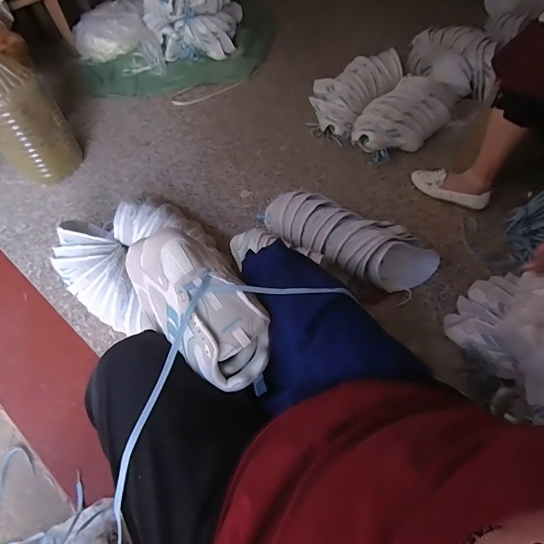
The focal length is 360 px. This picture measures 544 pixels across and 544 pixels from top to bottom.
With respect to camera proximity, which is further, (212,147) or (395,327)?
(212,147)

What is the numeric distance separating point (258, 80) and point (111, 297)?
1.089 metres

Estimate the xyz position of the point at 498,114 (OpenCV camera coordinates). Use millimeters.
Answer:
(575, -399, 920)

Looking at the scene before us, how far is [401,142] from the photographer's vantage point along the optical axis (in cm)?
119.1

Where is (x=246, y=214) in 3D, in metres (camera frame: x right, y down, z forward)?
(-0.079, -0.178, 1.113)

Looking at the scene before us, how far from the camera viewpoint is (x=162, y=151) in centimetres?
123.8

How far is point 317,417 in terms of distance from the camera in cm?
36.4

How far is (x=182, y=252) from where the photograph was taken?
1.561 feet

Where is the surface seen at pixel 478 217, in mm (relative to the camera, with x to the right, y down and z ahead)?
(629, -167, 1101)

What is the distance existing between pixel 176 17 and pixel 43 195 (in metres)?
0.844

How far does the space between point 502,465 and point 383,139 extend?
1.130m

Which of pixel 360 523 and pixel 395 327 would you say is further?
pixel 395 327

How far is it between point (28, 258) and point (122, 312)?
40.2cm

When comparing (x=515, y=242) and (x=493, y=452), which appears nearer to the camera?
(x=493, y=452)

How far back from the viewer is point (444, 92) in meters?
1.275

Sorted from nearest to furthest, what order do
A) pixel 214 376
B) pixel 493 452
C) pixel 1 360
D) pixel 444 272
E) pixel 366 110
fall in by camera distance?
pixel 493 452 → pixel 214 376 → pixel 1 360 → pixel 444 272 → pixel 366 110

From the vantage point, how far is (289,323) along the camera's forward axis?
45.3 cm

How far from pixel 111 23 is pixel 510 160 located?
4.828 feet

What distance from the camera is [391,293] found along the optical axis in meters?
0.957

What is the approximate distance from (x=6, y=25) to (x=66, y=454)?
4.460 ft

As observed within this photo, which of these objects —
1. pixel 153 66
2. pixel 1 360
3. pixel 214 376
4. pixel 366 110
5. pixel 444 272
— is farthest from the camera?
pixel 153 66

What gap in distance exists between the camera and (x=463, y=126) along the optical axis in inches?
48.27

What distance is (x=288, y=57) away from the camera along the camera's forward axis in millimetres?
1566
